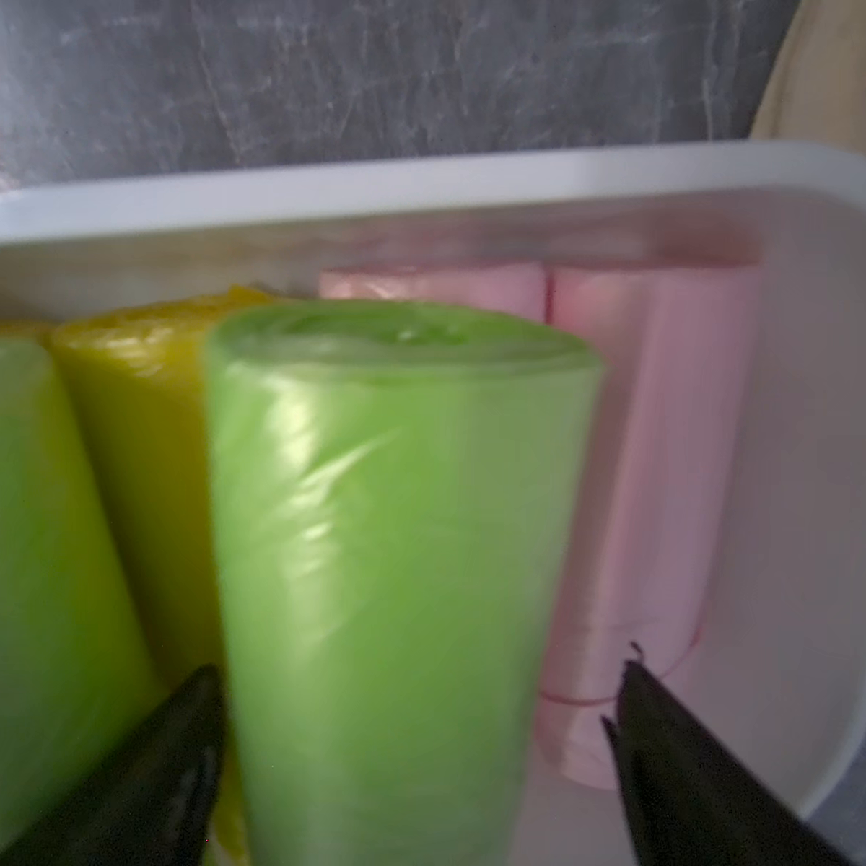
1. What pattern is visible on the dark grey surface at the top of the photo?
The surface has a marbled pattern of thin, pale, vein-like lines.
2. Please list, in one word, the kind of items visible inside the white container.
Rolls
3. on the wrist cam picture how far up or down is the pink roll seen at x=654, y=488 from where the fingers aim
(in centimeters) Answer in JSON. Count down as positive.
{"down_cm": -3.3}
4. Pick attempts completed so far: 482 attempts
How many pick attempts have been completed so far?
A total of 482 pick attempts have been completed so far.
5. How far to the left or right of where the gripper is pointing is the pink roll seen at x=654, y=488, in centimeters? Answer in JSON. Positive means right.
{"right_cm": 4.8}
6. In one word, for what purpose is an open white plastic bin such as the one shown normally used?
Storage
